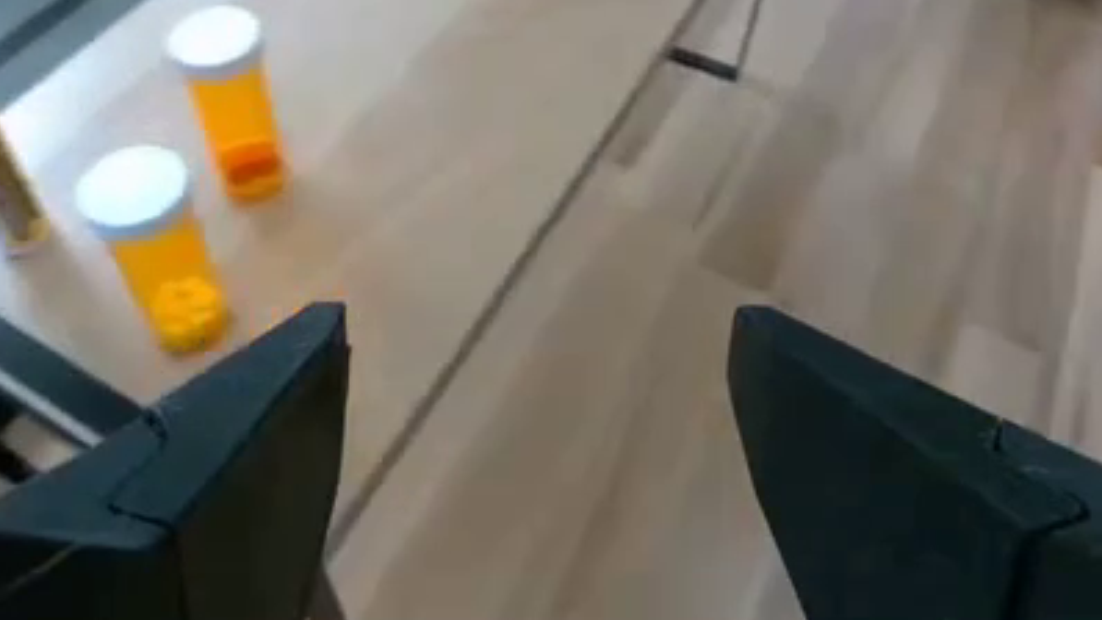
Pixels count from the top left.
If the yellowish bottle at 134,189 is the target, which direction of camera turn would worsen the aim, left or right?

Right

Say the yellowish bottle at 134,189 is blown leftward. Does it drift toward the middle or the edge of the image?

The edge

